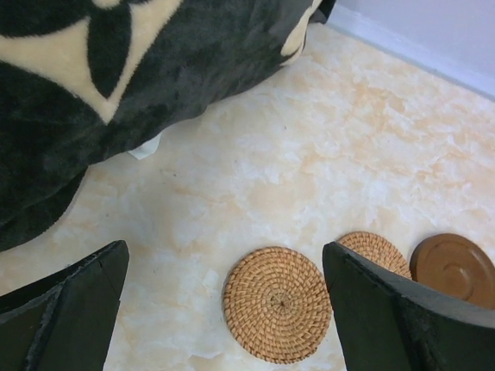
| fingertips → the brown coaster near <275, 296> | 18.9 cm |
| the woven tan coaster near <371, 245> side relative to gripper (left/right) | right |
| the woven tan coaster near <371, 245> forward separation from the fingertips along the gripper's axis | 11.9 cm |
